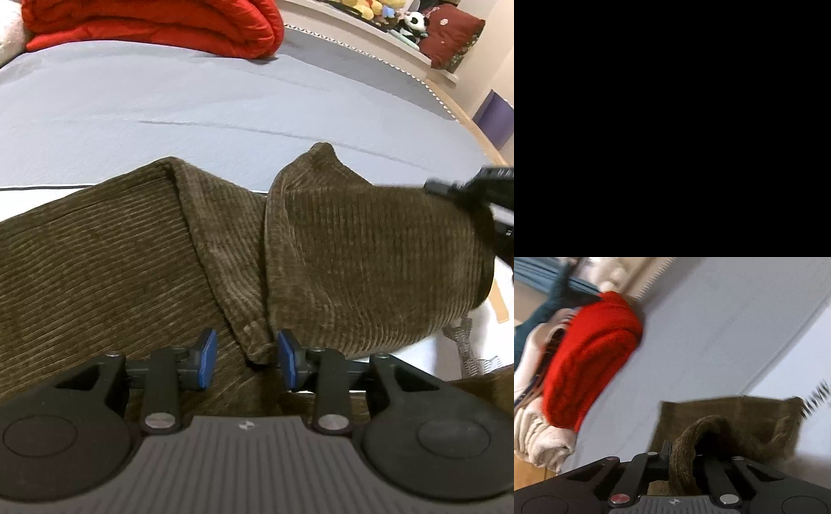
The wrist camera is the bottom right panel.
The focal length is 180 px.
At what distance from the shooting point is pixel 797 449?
0.432 feet

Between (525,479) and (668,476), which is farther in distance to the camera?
(525,479)

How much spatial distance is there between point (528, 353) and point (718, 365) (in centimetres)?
73.4

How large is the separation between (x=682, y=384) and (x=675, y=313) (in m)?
0.256

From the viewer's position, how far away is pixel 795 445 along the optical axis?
0.427 ft

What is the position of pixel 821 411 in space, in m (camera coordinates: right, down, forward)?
(0.141, 0.021, 0.132)

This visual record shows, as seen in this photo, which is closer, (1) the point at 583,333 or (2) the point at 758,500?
(2) the point at 758,500

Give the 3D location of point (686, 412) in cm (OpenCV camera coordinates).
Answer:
(1.9, 3.9, 25.8)

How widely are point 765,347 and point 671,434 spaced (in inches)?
6.81

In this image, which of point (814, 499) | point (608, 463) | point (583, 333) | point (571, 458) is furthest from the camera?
point (571, 458)

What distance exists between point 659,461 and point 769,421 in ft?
0.358

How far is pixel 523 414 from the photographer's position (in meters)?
0.710

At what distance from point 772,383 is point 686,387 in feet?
0.501

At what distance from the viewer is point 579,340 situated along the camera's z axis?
20.71 inches

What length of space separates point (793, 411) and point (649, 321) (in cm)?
56.9

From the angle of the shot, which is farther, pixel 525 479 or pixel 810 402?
pixel 525 479

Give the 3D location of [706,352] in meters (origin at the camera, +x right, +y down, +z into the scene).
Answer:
(0.058, -0.056, 0.307)

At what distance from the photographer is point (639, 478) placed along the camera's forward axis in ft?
0.222

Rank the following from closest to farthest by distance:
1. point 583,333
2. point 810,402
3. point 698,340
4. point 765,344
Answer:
point 810,402
point 765,344
point 698,340
point 583,333

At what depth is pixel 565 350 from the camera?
0.546 metres

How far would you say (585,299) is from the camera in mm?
632

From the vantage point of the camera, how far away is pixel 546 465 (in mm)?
896

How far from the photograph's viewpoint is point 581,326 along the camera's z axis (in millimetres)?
567
